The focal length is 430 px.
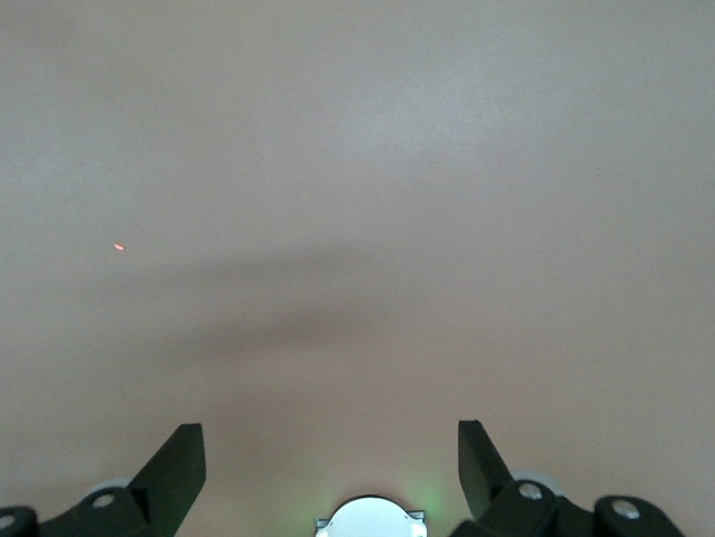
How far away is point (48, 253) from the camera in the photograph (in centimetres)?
64.2

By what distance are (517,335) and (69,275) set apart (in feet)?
2.250

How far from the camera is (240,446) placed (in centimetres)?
70.7

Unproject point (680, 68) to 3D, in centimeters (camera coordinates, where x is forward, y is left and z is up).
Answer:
(57.0, -42.7, 26.8)

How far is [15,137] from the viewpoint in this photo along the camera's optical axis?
60.5 centimetres

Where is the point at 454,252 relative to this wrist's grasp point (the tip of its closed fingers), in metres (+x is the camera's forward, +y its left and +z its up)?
(0.467, -0.147, 0.086)

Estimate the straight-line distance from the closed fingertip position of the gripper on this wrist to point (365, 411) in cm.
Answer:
55.0

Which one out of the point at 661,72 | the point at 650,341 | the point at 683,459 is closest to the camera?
the point at 661,72

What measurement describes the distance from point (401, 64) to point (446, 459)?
0.605 metres

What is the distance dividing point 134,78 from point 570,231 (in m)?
0.646

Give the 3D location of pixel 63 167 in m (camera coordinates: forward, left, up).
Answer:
(0.614, 0.426, 0.148)

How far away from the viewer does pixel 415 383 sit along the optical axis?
0.676 meters

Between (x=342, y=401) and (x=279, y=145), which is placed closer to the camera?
(x=279, y=145)

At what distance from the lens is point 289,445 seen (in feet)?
2.312

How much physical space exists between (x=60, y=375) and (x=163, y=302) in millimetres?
217

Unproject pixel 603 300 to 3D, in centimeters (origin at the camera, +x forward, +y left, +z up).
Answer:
(64.2, -36.4, -4.5)

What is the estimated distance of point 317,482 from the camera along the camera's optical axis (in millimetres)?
720

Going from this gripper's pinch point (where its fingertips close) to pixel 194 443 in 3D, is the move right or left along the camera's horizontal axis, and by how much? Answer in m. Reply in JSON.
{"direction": "left", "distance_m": 0.044}

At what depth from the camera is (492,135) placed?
59.4 centimetres

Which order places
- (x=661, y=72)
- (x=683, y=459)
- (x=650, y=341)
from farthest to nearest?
1. (x=683, y=459)
2. (x=650, y=341)
3. (x=661, y=72)

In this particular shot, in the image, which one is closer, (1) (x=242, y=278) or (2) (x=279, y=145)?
(2) (x=279, y=145)

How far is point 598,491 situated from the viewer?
71.4cm

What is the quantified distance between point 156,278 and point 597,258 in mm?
653

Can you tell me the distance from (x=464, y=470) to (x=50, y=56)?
72.5cm

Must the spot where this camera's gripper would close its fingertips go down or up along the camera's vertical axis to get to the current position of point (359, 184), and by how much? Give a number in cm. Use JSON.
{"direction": "up", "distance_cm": 18.1}

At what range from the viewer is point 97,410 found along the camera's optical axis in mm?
697

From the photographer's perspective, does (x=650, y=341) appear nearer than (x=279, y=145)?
No
